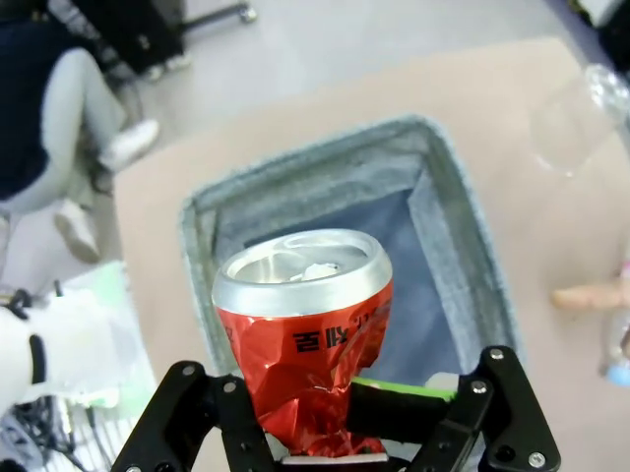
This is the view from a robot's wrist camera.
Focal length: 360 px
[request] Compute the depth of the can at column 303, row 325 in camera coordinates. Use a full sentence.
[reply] The can at column 303, row 325 appears at a camera distance of 0.08 m.
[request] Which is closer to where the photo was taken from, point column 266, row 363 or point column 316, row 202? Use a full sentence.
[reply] Of point column 266, row 363 and point column 316, row 202, the camera is closer to point column 266, row 363.
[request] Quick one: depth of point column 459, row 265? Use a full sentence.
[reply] Looking through the camera, point column 459, row 265 is about 0.30 m away.
